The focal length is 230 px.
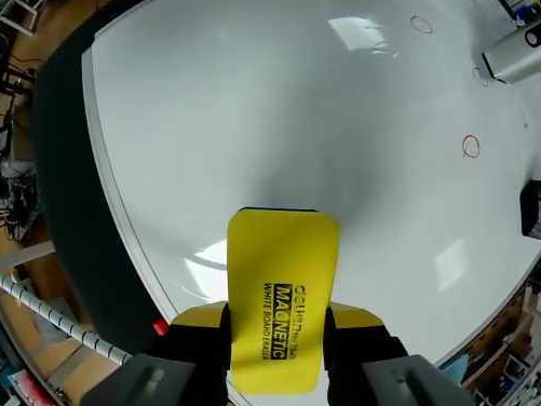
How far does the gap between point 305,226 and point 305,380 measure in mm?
81

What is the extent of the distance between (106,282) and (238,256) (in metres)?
0.194

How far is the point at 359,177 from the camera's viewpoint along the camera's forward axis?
0.173m

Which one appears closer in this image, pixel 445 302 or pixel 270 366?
pixel 270 366

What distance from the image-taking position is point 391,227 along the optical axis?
0.175m

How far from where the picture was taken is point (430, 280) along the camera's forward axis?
179 millimetres

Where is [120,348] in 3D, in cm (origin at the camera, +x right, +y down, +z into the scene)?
(-18.4, 17.3, 18.8)

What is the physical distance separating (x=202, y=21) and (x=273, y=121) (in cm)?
13.5

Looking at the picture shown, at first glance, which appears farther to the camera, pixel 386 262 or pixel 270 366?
pixel 386 262

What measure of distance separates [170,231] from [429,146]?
244 millimetres

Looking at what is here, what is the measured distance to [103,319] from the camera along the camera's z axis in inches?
7.31

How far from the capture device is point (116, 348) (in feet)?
0.614

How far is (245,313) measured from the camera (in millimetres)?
89

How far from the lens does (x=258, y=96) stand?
16.9cm

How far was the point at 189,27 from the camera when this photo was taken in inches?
6.43

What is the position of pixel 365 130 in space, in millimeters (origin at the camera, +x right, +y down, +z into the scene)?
(78, -61, 170)

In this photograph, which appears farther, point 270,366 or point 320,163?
point 320,163

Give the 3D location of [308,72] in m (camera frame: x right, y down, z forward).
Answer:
(0.031, -0.110, 0.167)

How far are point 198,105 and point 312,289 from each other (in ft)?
0.529

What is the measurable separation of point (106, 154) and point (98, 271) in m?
0.120

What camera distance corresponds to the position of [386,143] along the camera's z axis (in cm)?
17.1
